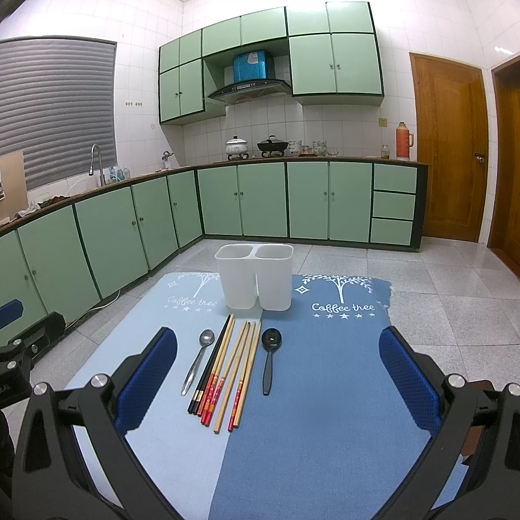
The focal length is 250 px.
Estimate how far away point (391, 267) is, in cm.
174.7
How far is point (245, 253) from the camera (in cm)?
51.1
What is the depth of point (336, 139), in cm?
222.6
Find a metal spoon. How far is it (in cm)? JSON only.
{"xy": [207, 336], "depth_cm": 43.0}
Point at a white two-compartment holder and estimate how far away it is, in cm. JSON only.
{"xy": [252, 271], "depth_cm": 47.5}
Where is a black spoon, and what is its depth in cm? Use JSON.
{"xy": [272, 338], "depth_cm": 41.3}
